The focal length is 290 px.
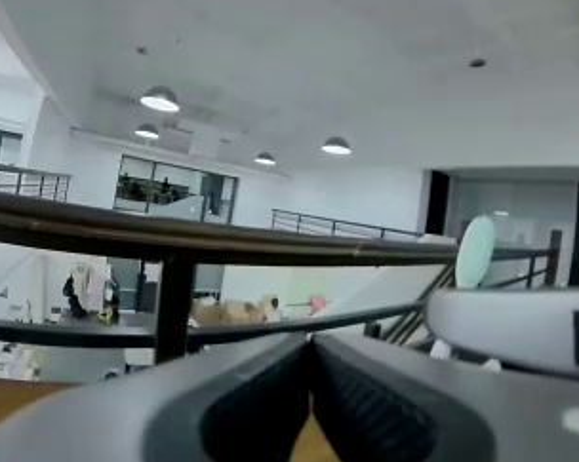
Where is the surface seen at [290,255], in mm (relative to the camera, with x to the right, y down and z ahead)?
(2, 55, 631)

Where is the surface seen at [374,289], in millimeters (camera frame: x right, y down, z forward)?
(976, 700, 3268)

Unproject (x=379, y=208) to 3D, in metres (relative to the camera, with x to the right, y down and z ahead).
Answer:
(1.818, -0.438, 5.605)

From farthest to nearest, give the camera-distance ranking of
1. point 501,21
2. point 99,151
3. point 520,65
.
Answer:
point 99,151, point 520,65, point 501,21

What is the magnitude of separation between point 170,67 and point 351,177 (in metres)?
4.199

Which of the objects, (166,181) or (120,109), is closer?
(120,109)

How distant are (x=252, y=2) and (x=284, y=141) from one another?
4.242 metres

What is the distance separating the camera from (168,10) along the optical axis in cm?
283.5

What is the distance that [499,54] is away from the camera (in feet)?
9.431

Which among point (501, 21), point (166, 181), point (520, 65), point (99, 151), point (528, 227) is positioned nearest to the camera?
point (501, 21)

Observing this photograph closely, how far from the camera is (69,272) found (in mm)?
5403

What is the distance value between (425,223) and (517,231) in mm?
1881

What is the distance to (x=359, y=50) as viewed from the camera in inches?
136.84

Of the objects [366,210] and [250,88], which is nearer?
[250,88]

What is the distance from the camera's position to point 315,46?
352.2 centimetres

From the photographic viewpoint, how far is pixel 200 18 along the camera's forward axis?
3.004m

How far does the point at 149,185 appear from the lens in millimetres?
6292

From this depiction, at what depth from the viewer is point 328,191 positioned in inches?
254.82

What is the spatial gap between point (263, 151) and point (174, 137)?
2.197m

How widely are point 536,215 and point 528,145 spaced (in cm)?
184.6

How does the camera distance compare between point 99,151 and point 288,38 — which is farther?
point 99,151

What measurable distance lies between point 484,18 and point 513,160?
2.165 m

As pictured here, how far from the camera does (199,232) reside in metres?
0.518
